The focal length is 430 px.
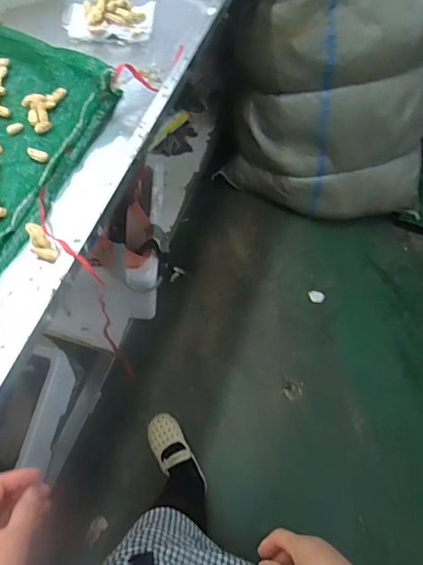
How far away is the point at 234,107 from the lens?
150.2cm

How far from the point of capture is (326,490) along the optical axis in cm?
134.3

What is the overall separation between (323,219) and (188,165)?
1.926ft

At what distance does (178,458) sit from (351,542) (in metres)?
0.542

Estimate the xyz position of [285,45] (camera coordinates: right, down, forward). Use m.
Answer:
(0.188, -0.620, 1.160)

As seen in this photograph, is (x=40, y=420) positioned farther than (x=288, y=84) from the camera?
No

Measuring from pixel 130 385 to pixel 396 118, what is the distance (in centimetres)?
114.4

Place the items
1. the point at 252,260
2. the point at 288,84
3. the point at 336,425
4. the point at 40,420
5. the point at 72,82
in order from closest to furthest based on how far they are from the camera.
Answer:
the point at 72,82 < the point at 40,420 < the point at 288,84 < the point at 336,425 < the point at 252,260

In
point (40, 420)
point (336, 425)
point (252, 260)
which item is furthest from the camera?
point (252, 260)

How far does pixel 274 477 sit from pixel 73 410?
583mm

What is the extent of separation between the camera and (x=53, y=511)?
3.687 ft

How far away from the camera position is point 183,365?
1372 mm

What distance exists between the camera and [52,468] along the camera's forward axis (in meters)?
1.020

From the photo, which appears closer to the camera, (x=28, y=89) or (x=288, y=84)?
(x=28, y=89)

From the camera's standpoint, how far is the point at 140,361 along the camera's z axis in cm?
136.8

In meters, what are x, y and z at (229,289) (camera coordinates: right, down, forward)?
(0.056, 0.026, 1.564)

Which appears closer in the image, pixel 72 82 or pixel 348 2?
pixel 72 82

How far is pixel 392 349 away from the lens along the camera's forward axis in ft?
4.921

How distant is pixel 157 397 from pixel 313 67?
104.9 centimetres

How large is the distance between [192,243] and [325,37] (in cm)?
76.3

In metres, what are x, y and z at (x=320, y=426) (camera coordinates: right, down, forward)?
(0.333, 0.452, 1.421)

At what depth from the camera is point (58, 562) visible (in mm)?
1091

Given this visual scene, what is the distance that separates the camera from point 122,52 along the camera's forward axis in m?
0.813
